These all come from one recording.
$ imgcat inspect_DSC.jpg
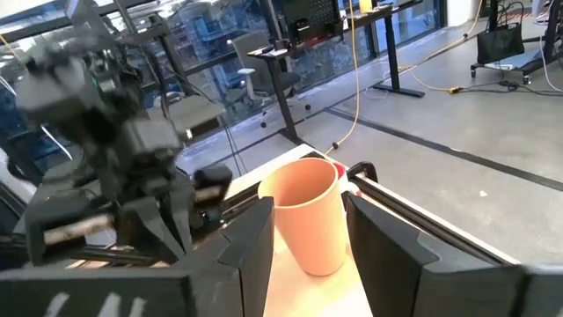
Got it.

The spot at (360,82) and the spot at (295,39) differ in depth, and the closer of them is the spot at (295,39).
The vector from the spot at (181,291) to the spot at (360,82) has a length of 446 cm.
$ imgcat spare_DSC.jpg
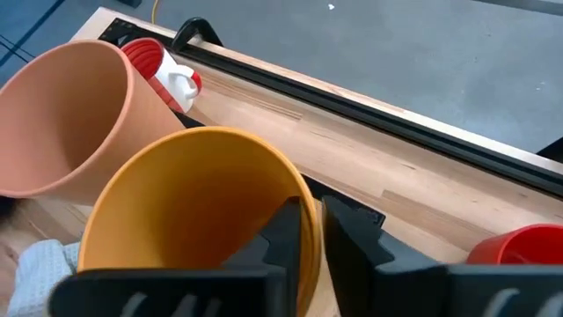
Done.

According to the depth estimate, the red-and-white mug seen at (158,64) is 41 cm from the camera.
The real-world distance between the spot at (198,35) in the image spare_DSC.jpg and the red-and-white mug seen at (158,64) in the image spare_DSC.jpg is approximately 14 cm.
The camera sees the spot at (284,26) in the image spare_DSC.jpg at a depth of 171 cm.
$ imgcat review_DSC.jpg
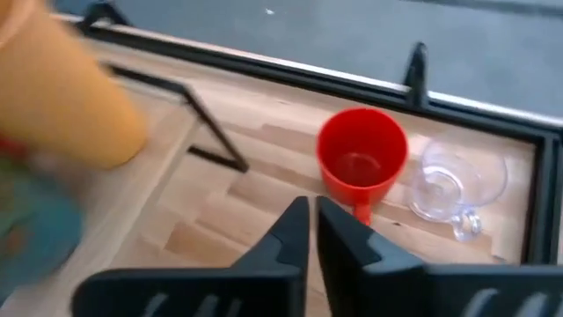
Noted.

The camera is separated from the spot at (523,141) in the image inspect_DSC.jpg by 204 cm.
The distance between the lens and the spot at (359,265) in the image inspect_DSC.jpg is 9 cm.
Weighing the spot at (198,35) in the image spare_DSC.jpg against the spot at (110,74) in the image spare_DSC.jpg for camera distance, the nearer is the spot at (110,74) in the image spare_DSC.jpg.
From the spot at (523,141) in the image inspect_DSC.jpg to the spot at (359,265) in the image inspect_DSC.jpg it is 258 cm.
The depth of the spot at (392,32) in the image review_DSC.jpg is 156 cm.
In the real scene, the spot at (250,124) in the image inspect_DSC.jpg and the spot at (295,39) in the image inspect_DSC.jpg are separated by 175 cm, point to point.
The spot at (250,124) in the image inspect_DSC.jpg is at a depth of 404 cm.
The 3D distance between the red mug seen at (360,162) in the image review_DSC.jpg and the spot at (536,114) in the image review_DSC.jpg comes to 21 cm.
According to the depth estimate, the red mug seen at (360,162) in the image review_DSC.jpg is 36 cm from the camera.
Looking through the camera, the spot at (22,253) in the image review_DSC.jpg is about 17 cm away.
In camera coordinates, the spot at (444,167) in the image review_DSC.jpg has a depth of 34 cm.
